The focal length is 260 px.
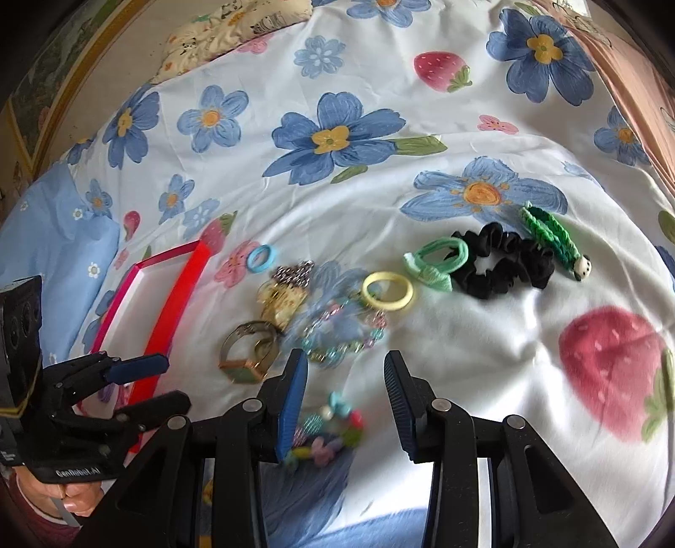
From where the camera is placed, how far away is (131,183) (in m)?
0.503

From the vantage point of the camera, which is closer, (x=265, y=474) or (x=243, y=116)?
(x=265, y=474)

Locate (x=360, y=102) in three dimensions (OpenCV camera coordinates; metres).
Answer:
(0.035, -0.366, 0.415)

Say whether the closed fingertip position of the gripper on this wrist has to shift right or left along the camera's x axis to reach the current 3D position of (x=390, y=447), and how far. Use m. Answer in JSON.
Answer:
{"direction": "right", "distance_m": 0.022}

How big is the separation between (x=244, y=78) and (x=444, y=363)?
0.605m

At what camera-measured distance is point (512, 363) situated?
0.381ft

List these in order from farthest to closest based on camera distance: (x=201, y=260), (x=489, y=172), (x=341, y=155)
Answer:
(x=341, y=155) > (x=201, y=260) > (x=489, y=172)

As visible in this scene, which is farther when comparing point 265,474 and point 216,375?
point 216,375

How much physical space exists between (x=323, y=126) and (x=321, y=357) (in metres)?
0.453

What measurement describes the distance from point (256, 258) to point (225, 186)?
0.300m

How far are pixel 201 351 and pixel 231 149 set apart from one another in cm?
45.4

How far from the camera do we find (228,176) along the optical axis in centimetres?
49.2

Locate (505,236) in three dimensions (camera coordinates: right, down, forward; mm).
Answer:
(120, -39, 161)

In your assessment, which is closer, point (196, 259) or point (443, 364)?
point (443, 364)

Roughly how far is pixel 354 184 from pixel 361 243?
0.110 m

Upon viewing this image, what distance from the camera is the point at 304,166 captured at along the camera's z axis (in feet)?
1.345

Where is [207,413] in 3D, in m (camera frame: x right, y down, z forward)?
(-0.106, 0.098, 0.167)

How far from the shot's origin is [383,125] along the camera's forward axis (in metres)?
0.387

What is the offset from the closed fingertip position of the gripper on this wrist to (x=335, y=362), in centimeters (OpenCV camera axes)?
(-0.5, 1.4, 4.2)

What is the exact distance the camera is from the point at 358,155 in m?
0.373

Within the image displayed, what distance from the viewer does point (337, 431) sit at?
134 millimetres

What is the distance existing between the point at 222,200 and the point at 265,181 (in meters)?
0.101

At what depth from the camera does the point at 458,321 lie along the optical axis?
0.154 m

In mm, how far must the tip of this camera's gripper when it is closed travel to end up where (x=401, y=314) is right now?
65

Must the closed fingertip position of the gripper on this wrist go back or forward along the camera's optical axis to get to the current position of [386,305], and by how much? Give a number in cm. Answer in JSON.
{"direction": "forward", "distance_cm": 4.9}

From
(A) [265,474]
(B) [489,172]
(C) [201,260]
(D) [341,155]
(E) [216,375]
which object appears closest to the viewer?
(A) [265,474]

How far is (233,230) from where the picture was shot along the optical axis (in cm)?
36.3
